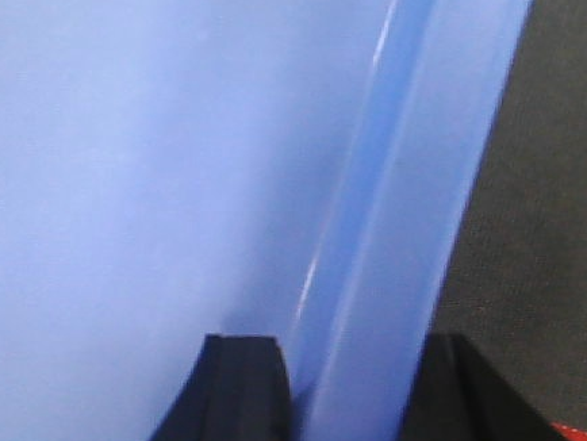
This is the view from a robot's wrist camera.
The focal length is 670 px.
Which is closer to the camera if you compare point (236, 348) and point (206, 217)?
=> point (236, 348)
How far back from the lens is point (272, 111) in cm?
=> 15.3
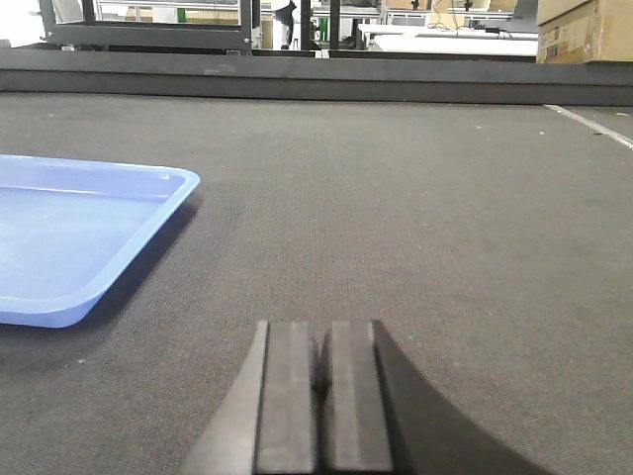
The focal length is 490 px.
Which is closer to the camera if you compare point (165, 165) and point (341, 282)?
=> point (341, 282)
How far back from the lens is point (79, 80) in cm?
=> 97.1
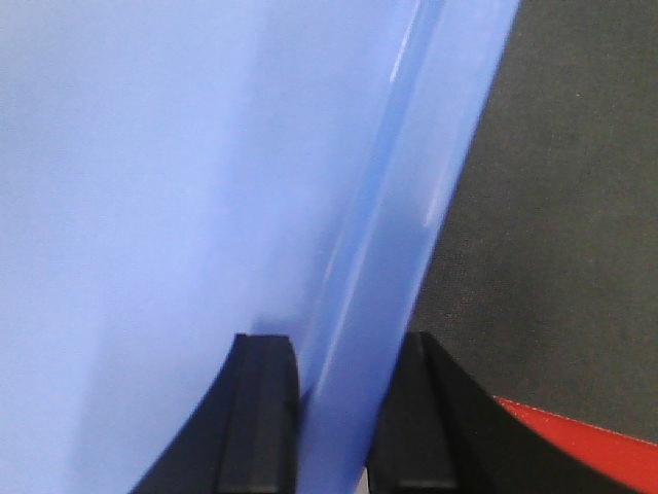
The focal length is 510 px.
Which is closer to the camera if you compare point (607, 381) and point (29, 76)?
=> point (29, 76)
How far back from the lens is point (312, 423) in cm?
=> 9.5
